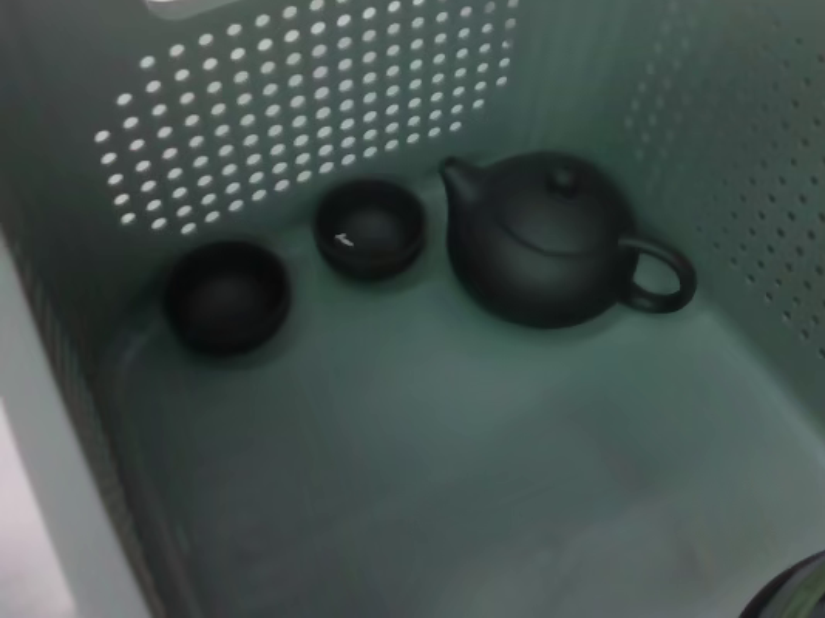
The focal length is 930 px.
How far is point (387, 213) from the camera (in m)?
0.390
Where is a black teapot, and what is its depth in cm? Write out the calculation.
Position in the image: (555, 263)
Edges: (561, 153), (576, 324)
Size in pixels = √((576 - 561)² + (324 - 153)²) = 172 px
Actual size ≈ 6.9 cm
Depth = focal length · actual size / size in pixels = 930 · 6.9 / 172 = 37.3 cm
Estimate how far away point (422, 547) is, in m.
0.327
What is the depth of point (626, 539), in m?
0.339
